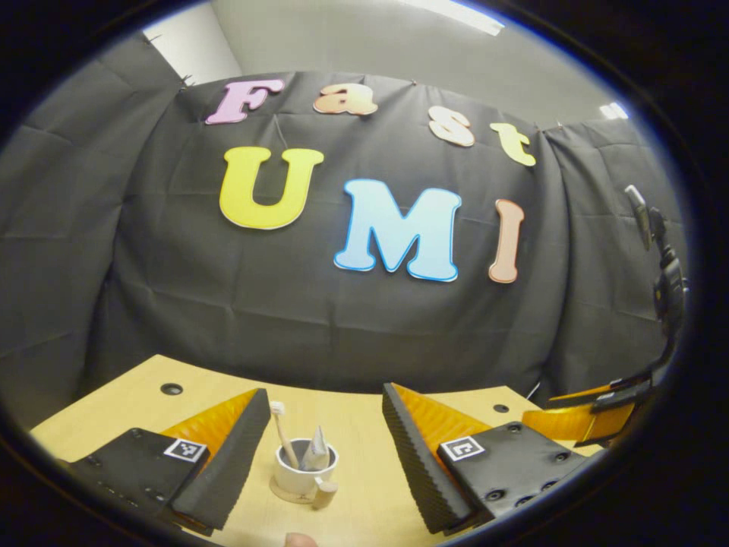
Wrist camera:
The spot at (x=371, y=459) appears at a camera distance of 13.7 in.
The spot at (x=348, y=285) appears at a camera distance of 30.3 in.
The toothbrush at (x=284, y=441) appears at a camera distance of 9.8 in.
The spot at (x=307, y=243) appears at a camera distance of 29.7 in.
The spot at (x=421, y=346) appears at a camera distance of 31.4 in.
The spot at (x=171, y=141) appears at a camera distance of 25.9 in.
